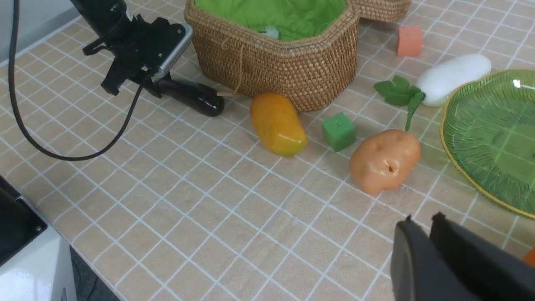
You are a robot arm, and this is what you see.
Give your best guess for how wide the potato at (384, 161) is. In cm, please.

9.0 cm.

